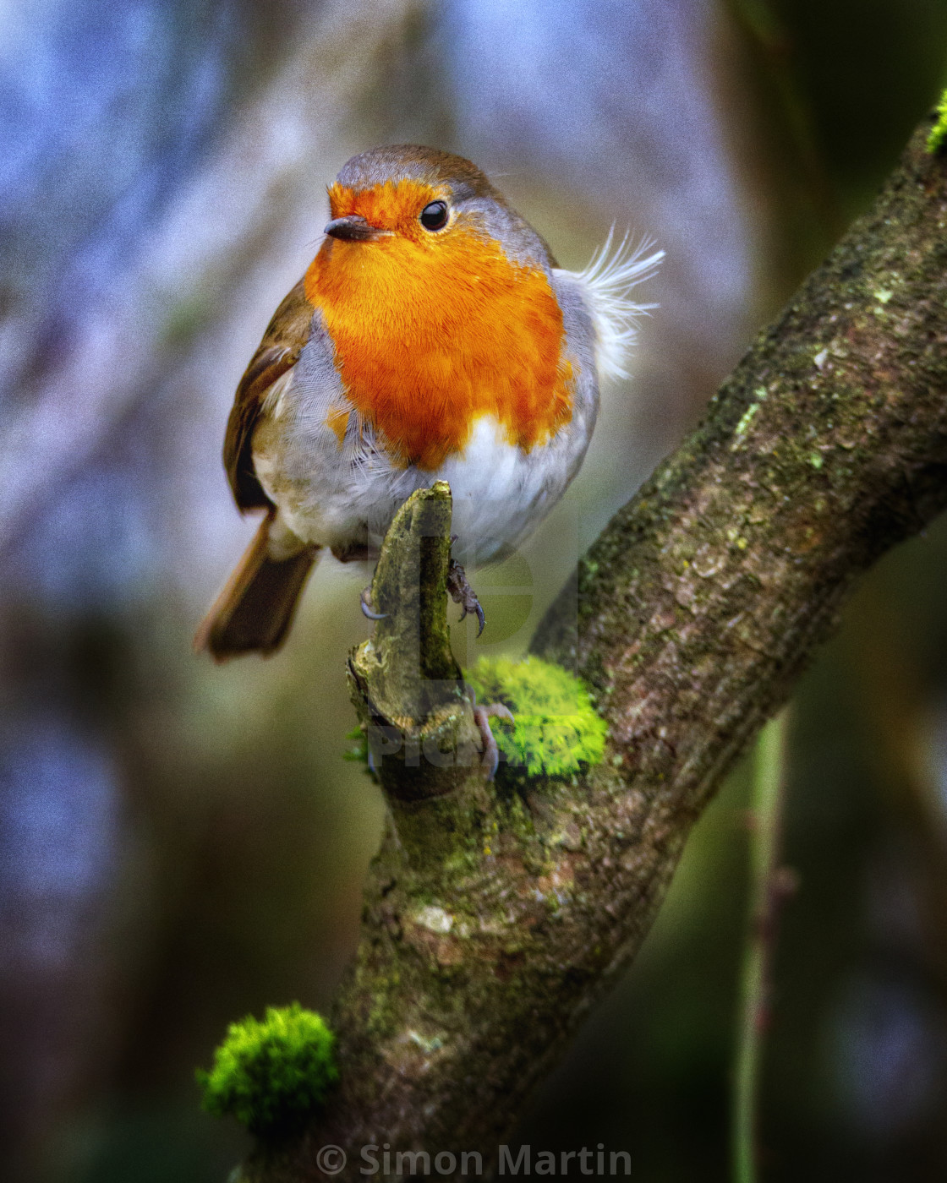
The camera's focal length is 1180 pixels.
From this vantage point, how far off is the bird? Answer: 21.4 cm
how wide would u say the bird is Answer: 6.3 cm
